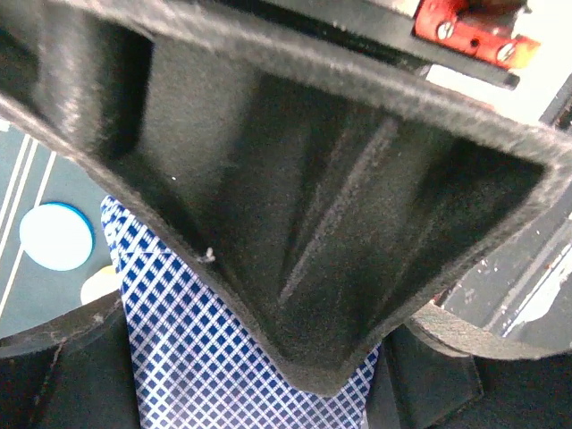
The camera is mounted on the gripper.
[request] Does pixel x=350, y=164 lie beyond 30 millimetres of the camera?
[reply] Yep.
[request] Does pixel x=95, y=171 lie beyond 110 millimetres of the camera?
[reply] Nope.
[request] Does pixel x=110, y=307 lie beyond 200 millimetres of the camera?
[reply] Nope.
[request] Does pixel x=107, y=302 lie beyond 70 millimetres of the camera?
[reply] Yep.
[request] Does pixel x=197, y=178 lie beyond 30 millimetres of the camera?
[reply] Yep.
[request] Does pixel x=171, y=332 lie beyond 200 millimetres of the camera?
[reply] Nope.
